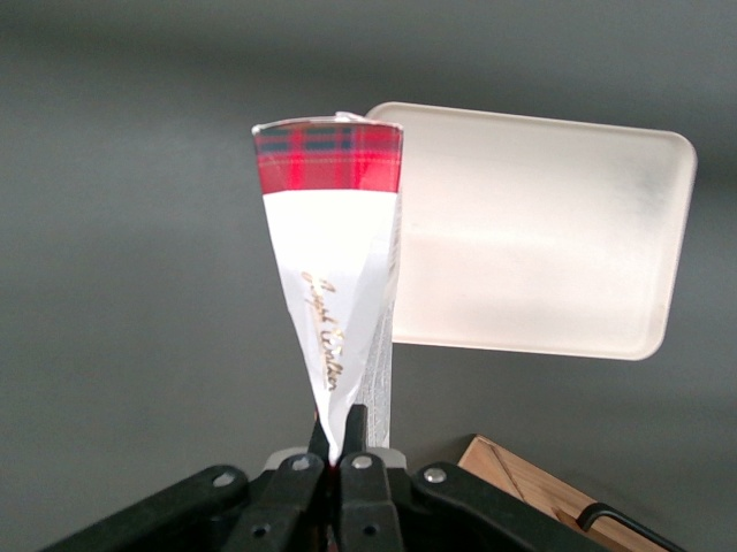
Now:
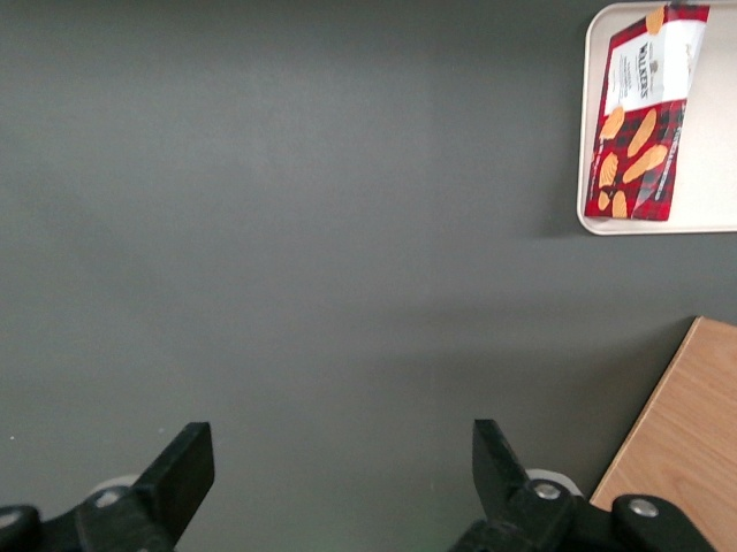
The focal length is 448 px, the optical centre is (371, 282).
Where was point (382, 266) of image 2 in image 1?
[135, 348]
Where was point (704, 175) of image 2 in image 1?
[486, 288]
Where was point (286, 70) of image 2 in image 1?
[32, 126]
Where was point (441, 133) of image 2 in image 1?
[204, 214]
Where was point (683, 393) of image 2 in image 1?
hidden
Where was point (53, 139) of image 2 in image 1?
out of view
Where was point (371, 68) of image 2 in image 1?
[129, 136]
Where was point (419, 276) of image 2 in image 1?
[175, 364]
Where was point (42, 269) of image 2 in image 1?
out of view
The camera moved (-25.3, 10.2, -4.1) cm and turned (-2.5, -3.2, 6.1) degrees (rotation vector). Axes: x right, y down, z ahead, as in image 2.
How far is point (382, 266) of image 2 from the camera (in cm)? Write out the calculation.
Match in image 1: (135, 348)
Lens distortion: small
Without the rotation = (135, 348) rotated by (2.5, 3.2, -6.1) degrees = (174, 349)
Parallax in x = 174 − 382 = -208 px
Pixels from centre = 174 − 371 = -197 px
Depth = (focal length × move right − pixels from centre × move ahead) / parallax = (448 × (-25.3) − (-197) × (-4.1)) / (-208) = (-11334.4 − 807.7) / (-208) = -12142.1 / (-208) = 58.4 cm
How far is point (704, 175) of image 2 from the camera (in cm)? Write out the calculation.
Match in image 1: (486, 288)
Lens distortion: small
Without the rotation = (486, 288) rotated by (2.5, 3.2, -6.1) degrees = (512, 255)
Parallax in x = 512 − 704 = -192 px
Pixels from centre = 512 − 371 = 141 px
Depth = (focal length × move right − pixels from centre × move ahead) / parallax = (448 × (-25.3) − 141 × (-4.1)) / (-192) = (-11334.4 − (-578.1)) / (-192) = -10756.3 / (-192) = 56.0 cm
